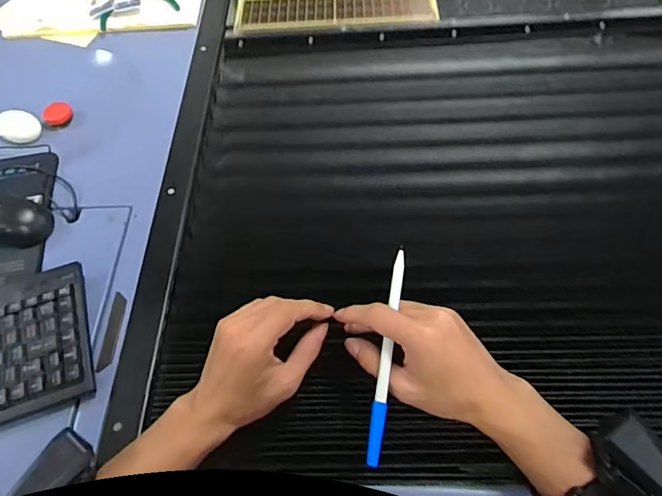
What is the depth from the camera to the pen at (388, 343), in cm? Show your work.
Opposite edges: (399, 247), (372, 468)
Physical size across the view ≈ 17.9 cm
Apparent size = sqrt((399 - 372)^2 + (468 - 247)^2) = 223 px
Focal length ≈ 490 px
Depth = focal length * physical size / apparent size = 490 * 17.9 / 223 = 39.3 cm
